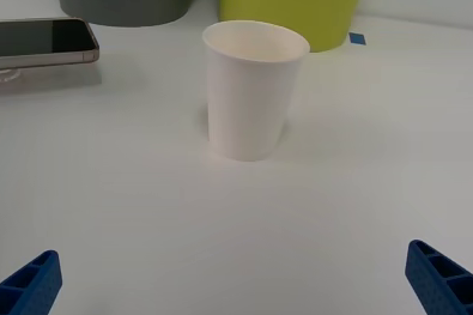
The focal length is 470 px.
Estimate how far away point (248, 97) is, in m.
0.300
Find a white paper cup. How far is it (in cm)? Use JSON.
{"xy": [250, 78], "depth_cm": 29.0}
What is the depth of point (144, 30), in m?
0.532
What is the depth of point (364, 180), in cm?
33.3
